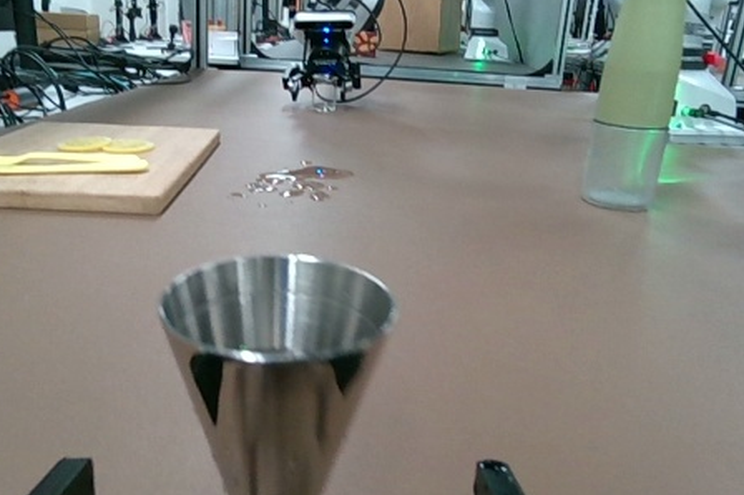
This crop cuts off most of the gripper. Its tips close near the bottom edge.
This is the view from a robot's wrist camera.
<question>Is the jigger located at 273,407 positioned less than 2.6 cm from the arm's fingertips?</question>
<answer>No</answer>
